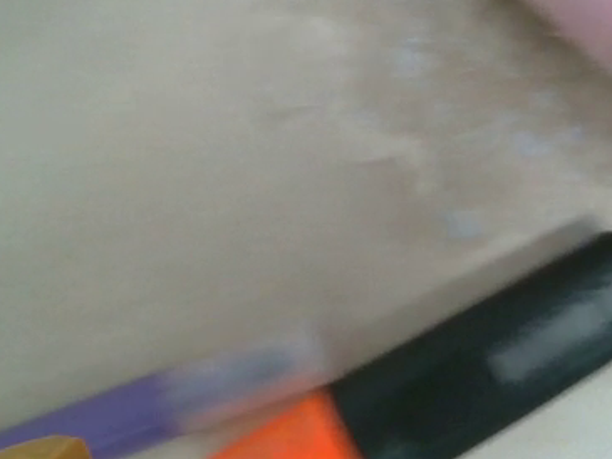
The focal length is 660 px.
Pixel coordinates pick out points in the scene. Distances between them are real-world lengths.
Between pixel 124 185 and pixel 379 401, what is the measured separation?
76 millimetres

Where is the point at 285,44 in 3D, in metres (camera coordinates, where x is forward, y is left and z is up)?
(0.150, 0.004, 0.042)

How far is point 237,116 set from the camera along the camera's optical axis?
0.496ft

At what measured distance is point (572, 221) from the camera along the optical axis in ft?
0.466

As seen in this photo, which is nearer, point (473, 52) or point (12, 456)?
point (12, 456)

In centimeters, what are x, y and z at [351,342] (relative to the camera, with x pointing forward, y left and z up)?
(14.8, -1.0, -2.6)

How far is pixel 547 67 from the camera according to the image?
14.3cm

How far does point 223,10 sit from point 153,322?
0.242 feet

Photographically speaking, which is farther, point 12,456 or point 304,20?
point 304,20

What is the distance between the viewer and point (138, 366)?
0.154 meters

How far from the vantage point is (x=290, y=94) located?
15.0 cm

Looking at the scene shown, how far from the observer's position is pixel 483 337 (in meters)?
0.131

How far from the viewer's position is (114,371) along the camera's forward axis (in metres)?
0.155

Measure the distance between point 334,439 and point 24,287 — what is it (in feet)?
0.267

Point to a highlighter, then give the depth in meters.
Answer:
(440, 392), 0.131 meters

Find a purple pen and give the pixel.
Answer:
(69, 429)

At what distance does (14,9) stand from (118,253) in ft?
0.208

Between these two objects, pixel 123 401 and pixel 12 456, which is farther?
pixel 123 401

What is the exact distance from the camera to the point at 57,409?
15.5 cm
